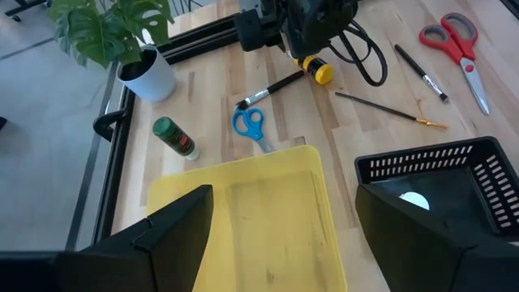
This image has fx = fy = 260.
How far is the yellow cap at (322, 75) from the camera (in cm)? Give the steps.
Actual size ~ 3.2 cm
Edges: (317, 81), (331, 67)
Size in pixels = sqrt((331 - 317)**2 + (81 - 67)**2) = 20 px
Distance from the camera = focal length * actual size / size in pixels = 260 * 3.2 / 20 = 41.6 cm
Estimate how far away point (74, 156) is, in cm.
197.4
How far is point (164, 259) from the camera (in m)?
0.064
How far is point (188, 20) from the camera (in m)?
0.681
